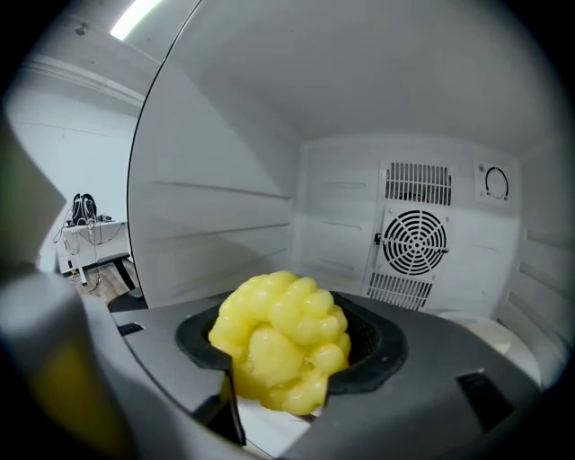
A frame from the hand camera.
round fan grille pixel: 414,240
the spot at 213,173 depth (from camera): 10.4 cm.
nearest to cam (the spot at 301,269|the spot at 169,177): The spot at 169,177.
